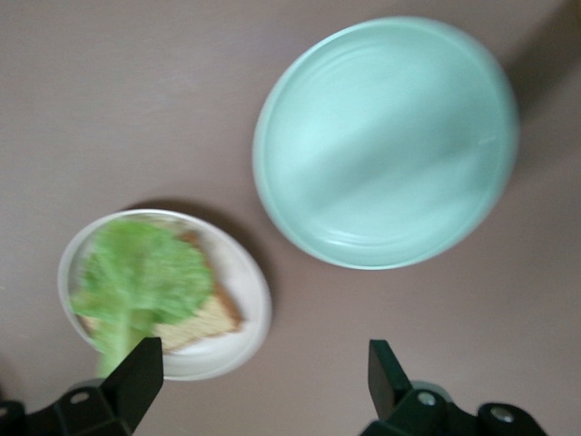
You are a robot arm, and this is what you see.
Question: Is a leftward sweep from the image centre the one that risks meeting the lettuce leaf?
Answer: yes

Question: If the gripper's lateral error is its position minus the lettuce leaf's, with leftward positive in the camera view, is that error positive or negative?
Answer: negative

